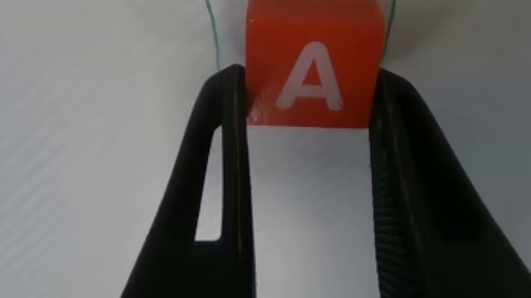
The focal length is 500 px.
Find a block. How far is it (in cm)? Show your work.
Position in the image: (317, 29)
Edge pixels: (247, 58), (380, 58)
Apparent span = 380 - 247 = 133 px
True span ≈ 3.0 cm
Distance = focal length * true span / apparent span = 500 * 3.0 / 133 = 11.3 cm
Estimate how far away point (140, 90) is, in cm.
13.8
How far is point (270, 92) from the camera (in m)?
0.115
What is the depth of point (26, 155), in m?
0.153
